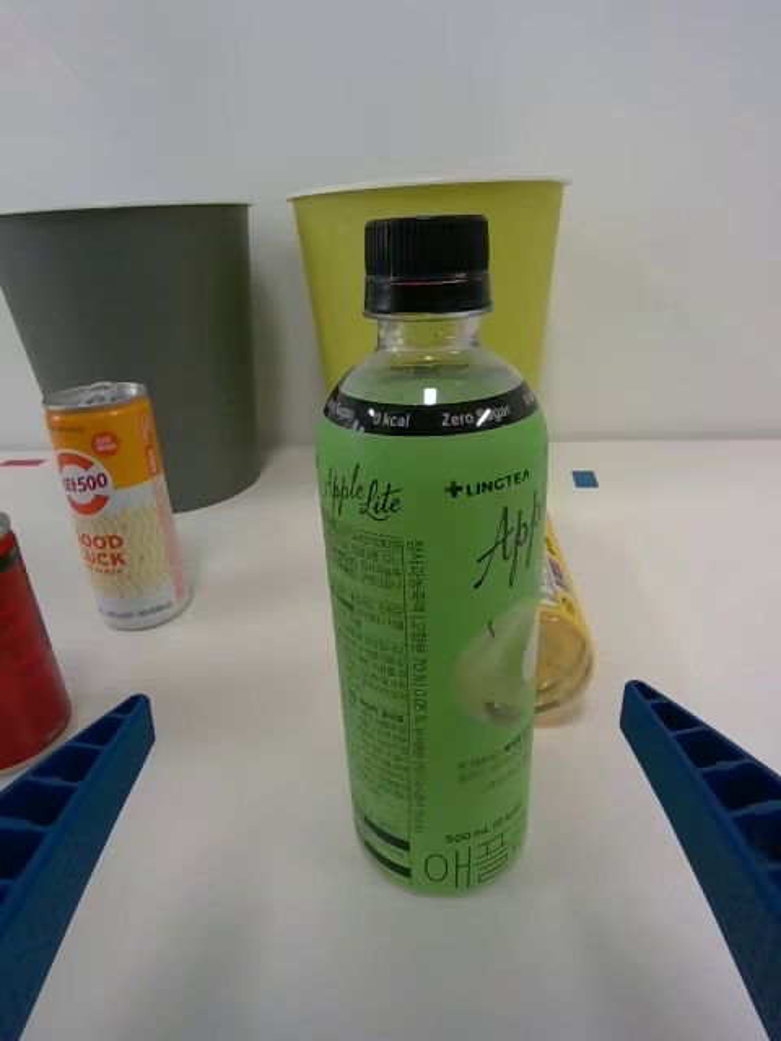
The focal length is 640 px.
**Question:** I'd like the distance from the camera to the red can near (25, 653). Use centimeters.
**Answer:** 26.5cm

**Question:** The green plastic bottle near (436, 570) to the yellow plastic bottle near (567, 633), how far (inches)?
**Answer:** 4.9in

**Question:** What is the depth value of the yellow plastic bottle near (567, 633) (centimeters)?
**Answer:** 26.3cm

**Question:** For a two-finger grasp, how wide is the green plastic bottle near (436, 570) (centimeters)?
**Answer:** 5.9cm

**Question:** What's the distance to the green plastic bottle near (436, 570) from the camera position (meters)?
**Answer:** 0.159m

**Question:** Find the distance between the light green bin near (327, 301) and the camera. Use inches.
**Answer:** 17.7in

